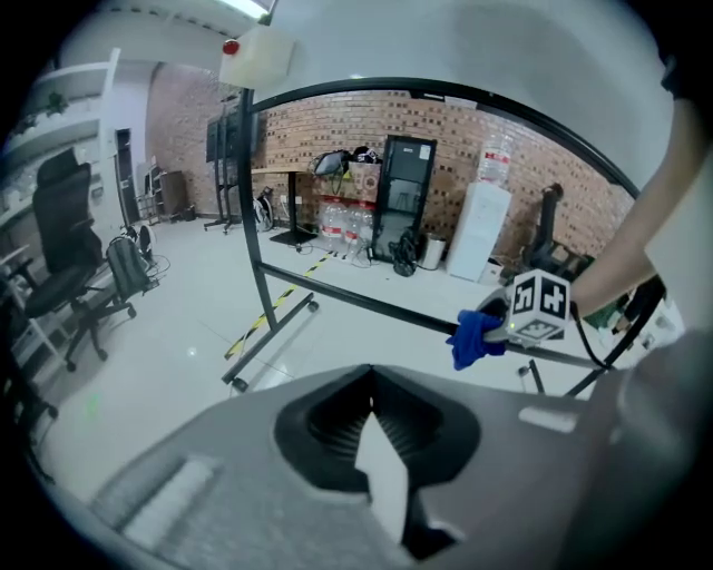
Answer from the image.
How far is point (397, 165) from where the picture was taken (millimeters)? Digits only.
1040
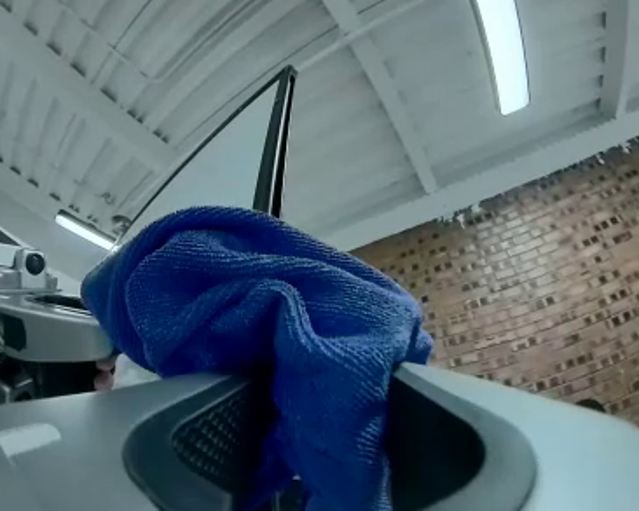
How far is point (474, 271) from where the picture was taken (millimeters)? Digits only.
1514
